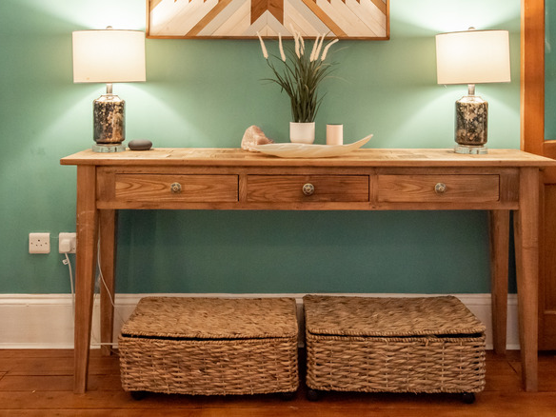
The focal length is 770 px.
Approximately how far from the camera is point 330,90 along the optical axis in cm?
295

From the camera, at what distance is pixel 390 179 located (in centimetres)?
249

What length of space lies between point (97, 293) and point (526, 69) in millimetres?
1866

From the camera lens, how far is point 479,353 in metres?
2.48

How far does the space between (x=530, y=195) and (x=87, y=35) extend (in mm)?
1592

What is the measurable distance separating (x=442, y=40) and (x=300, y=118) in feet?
1.90

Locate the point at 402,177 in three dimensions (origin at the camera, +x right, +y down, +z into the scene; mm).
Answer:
(405, -101, 2491)

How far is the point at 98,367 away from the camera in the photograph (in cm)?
288

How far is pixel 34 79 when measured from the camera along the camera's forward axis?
2.95 m

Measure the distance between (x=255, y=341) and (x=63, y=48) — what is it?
1361 mm

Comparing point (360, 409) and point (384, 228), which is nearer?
point (360, 409)

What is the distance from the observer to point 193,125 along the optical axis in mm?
2966

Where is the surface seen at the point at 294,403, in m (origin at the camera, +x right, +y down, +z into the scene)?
(0.06, 0.64, 2.53)

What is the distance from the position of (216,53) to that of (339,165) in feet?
2.56

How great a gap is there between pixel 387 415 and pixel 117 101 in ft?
4.67

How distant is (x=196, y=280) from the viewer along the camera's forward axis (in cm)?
304

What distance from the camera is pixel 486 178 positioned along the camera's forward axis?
248 cm

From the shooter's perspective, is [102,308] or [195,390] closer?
[195,390]

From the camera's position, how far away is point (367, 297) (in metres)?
2.89

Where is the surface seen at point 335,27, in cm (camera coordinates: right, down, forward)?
(22, -68, 289)

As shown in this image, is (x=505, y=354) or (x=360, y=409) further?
(x=505, y=354)
